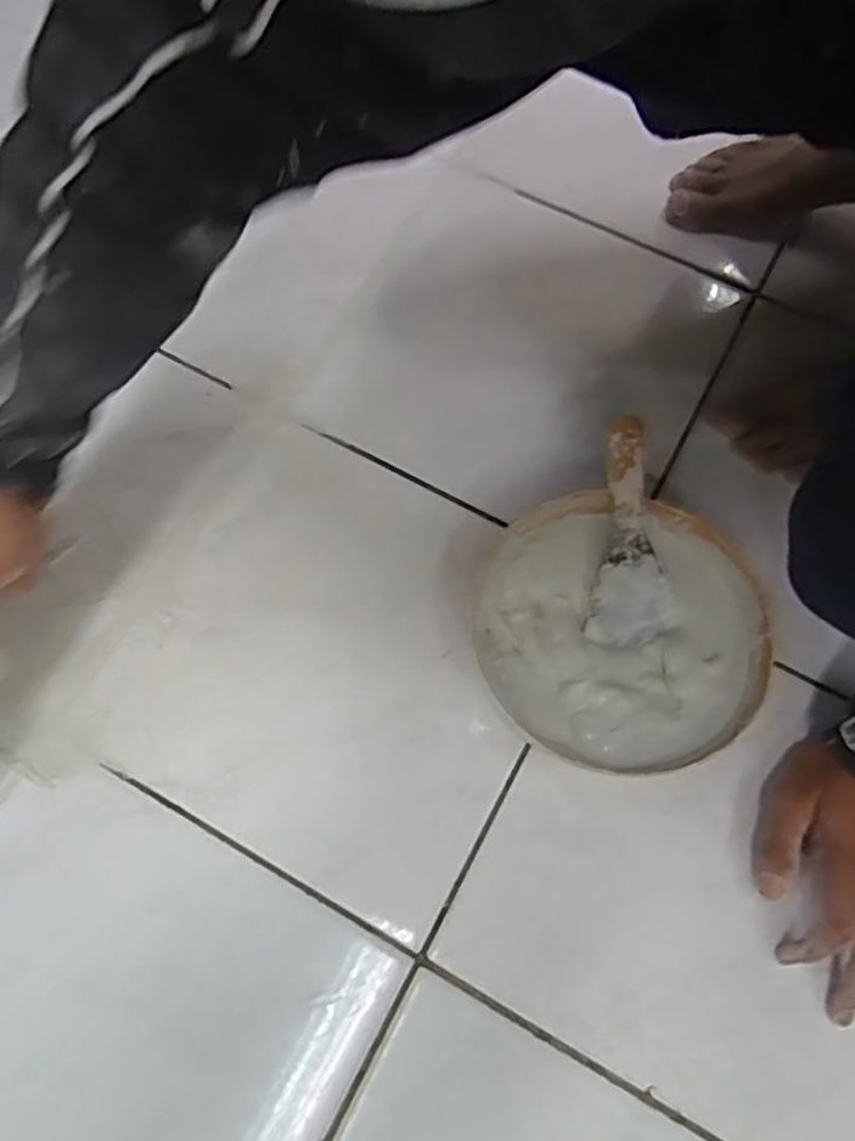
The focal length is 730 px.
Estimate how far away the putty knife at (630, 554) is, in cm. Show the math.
Opposite edges: (638, 420), (611, 647)
Real size across the view: about 16.5 cm
Size in pixels = sqrt((638 - 611)^2 + (647 - 420)^2) = 229 px
Depth = focal length * real size / size in pixels = 730 * 16.5 / 229 = 52.6 cm
